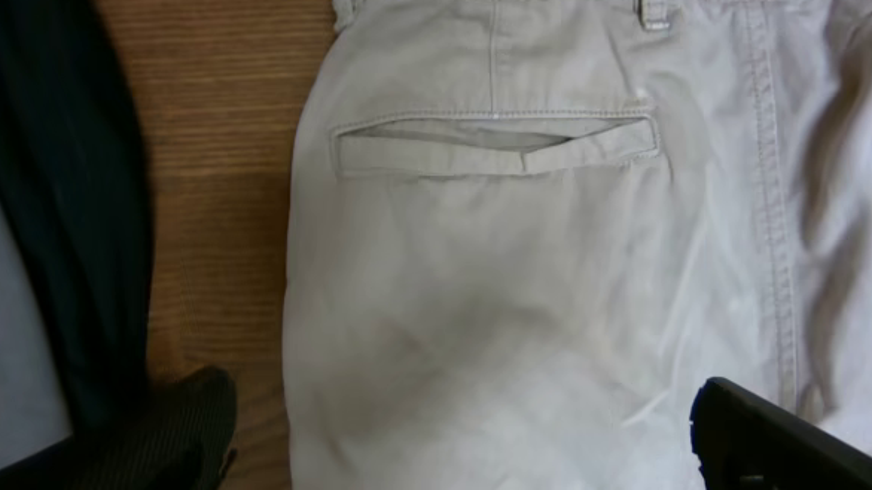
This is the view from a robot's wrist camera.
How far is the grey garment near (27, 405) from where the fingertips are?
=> 194 mm in a straight line.
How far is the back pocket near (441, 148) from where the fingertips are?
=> 150 mm in a straight line.
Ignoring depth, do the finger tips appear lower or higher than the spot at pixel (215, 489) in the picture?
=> The finger tips are higher in the picture.
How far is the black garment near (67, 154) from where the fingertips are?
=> 191 mm in a straight line.
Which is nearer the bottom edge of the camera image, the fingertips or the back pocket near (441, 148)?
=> The fingertips are closer to the bottom edge than the back pocket near (441, 148).
